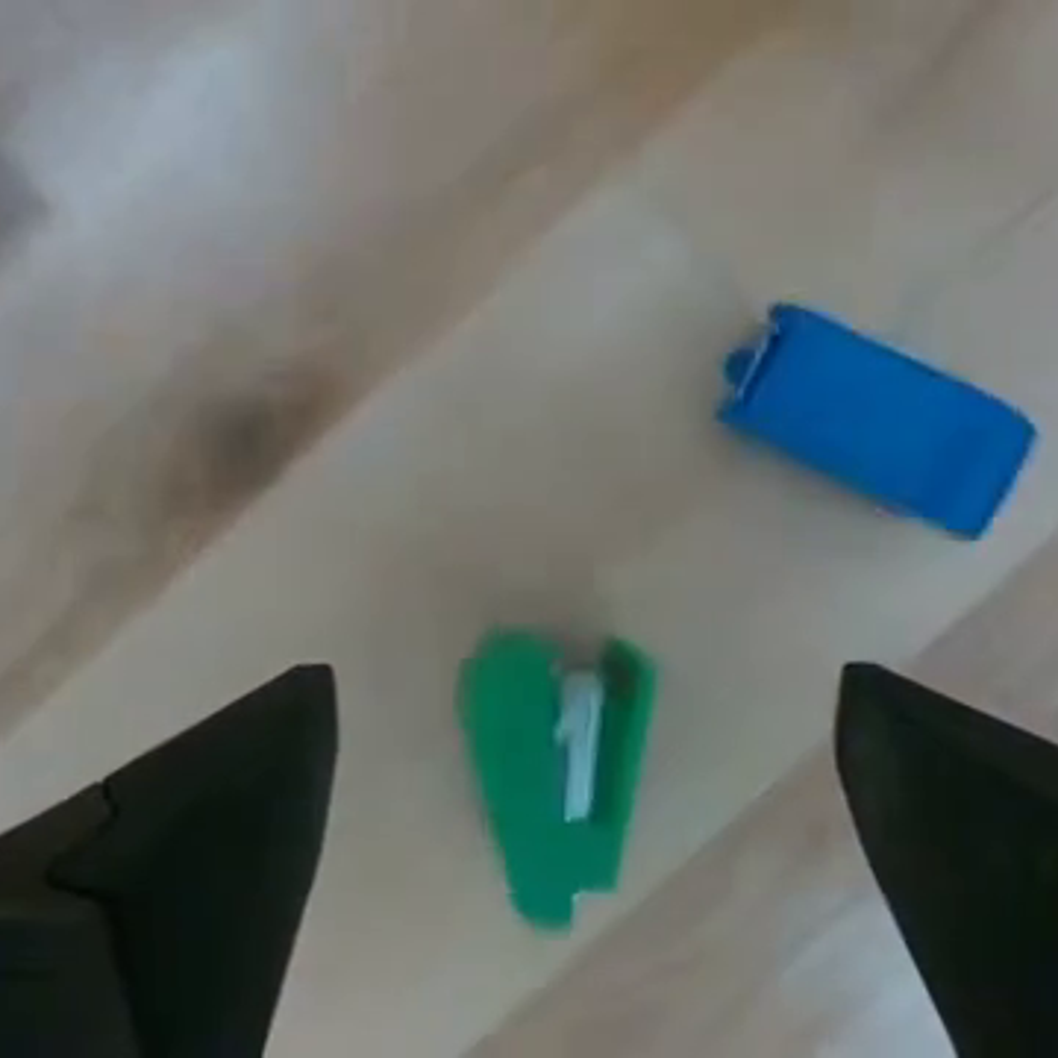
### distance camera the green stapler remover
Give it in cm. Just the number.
12.8

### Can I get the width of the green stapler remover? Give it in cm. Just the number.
2.2

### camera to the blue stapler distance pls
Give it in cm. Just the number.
12.1

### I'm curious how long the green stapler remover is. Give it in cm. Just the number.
3.9

